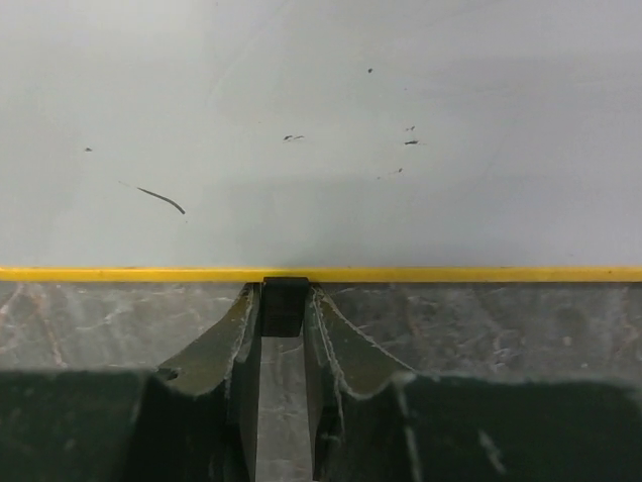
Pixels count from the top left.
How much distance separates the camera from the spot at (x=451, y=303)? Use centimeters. Close to 16.4 centimeters.
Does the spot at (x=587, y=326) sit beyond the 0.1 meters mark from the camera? Yep.
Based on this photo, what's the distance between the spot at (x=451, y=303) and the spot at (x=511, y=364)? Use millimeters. Looks like 33 millimeters.
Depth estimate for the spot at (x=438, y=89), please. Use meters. Roughly 0.149 meters from the viewpoint.
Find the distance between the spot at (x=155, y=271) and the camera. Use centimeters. The depth is 15.4 centimeters.
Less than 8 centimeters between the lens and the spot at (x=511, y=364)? Nope.
